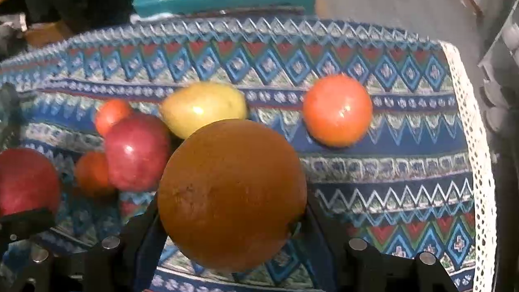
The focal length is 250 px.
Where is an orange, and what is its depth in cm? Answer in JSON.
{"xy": [337, 108], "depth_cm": 20.2}
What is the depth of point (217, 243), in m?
0.079
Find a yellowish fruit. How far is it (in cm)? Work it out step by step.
Position in the image: (198, 104)
Edges: (163, 120), (241, 93)
Apparent span = sqrt((241 - 163)^2 + (120 - 93)^2) = 83 px
Actual span ≈ 7.6 cm
Distance from the camera = focal length * actual span / apparent span = 250 * 7.6 / 83 = 22.9 cm
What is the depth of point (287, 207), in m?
0.083
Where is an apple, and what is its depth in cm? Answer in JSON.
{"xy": [137, 143], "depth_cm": 20.1}
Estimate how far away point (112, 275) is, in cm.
5.9
